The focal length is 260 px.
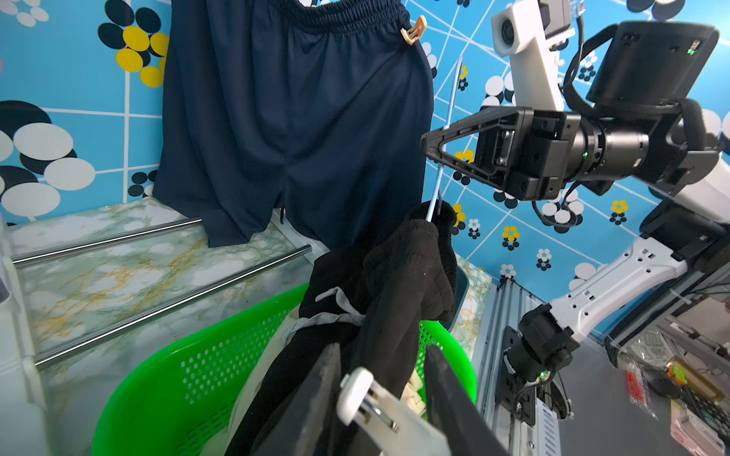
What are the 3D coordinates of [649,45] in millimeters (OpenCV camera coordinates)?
(206, -120, 193)

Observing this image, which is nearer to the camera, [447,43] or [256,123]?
[256,123]

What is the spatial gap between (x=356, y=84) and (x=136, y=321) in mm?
430

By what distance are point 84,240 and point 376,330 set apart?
56.3cm

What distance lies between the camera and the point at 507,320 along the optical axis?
0.662 m

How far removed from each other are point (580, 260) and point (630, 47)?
0.672 meters

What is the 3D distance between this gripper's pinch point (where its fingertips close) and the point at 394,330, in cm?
3.3

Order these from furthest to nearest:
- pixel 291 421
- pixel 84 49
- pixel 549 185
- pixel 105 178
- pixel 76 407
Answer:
1. pixel 105 178
2. pixel 84 49
3. pixel 76 407
4. pixel 549 185
5. pixel 291 421

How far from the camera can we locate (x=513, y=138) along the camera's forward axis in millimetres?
209

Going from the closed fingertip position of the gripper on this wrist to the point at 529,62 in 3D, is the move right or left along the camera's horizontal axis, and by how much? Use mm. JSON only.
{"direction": "right", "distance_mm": 122}

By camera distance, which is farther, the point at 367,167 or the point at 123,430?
the point at 367,167

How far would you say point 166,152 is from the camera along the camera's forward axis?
477 mm

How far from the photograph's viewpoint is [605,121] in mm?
224

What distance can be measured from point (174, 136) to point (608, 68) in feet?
2.012

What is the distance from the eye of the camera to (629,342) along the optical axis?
65.7cm

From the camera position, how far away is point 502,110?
0.689ft

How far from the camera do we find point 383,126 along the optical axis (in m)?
0.406

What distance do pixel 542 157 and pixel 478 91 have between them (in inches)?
24.09

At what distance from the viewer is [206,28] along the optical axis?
373mm

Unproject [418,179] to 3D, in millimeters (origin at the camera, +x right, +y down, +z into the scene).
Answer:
(69, -56, 430)

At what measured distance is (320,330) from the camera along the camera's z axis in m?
0.293

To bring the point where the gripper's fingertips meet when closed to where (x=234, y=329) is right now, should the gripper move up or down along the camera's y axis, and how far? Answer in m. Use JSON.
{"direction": "down", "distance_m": 0.079}

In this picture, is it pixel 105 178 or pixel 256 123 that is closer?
pixel 256 123

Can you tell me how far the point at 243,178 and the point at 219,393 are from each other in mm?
326

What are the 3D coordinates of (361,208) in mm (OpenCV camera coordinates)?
(-29, -10, 474)

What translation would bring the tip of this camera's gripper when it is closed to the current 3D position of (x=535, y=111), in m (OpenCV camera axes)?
(0.130, -0.130, 0.115)

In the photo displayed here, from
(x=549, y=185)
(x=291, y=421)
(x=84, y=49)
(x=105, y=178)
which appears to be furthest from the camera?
(x=105, y=178)
